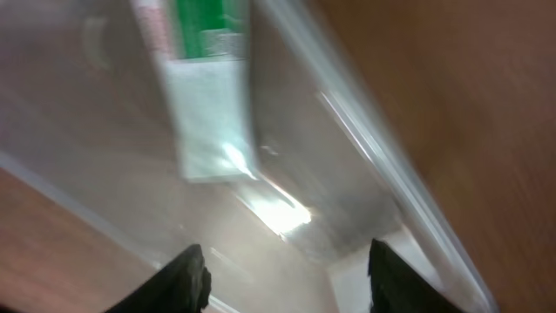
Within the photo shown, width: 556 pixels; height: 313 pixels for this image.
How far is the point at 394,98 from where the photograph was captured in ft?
0.724

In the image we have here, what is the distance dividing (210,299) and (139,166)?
0.177 meters

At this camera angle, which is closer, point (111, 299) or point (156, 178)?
point (156, 178)

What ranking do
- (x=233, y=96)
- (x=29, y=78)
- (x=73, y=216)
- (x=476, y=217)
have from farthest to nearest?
1. (x=476, y=217)
2. (x=73, y=216)
3. (x=29, y=78)
4. (x=233, y=96)

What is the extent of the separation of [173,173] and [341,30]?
17.1cm

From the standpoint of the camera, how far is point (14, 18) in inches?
6.97

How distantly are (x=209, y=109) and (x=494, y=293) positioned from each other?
1.340 ft

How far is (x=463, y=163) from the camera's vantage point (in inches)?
10.03

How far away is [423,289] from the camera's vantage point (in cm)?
6.4

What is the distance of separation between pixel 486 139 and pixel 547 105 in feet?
0.170

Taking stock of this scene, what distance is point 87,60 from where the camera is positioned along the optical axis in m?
0.191

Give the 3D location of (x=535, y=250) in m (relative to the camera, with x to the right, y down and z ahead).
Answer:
(0.290, 0.106, 0.318)

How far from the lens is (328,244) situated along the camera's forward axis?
288 millimetres

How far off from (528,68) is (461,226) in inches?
6.23

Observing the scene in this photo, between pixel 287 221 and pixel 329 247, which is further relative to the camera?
pixel 329 247

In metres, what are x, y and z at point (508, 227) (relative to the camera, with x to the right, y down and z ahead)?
(0.243, 0.075, 0.298)

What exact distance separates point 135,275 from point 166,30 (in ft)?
0.822

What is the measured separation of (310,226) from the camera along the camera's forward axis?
27.5 cm

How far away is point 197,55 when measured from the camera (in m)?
0.159

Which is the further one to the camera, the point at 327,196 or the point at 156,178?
the point at 327,196

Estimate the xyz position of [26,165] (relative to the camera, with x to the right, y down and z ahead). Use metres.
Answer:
(-0.203, 0.007, 0.224)

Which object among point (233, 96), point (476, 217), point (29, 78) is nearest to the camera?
point (233, 96)

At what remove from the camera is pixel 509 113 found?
0.235m
